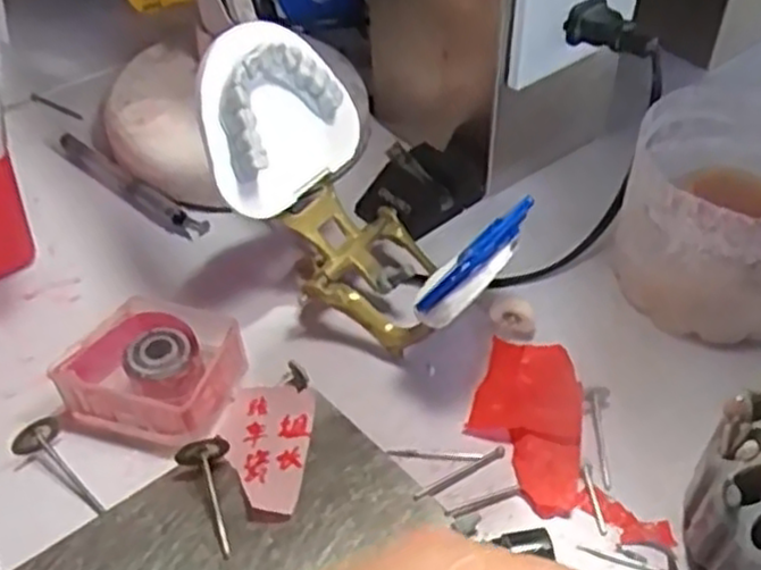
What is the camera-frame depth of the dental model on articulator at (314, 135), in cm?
34.8
